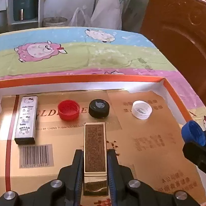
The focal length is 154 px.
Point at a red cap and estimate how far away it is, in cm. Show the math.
Pixel: (69, 110)
Endpoints: (57, 110), (79, 110)
Size in pixels = 79 - 57 = 22 px
Actual size: about 3.0 cm
Distance = focal length * actual size / size in pixels = 154 * 3.0 / 22 = 21.0 cm
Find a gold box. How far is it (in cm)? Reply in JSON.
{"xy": [94, 150], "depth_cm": 11.6}
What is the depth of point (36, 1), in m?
1.127
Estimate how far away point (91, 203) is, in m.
0.145
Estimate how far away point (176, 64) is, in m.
0.669
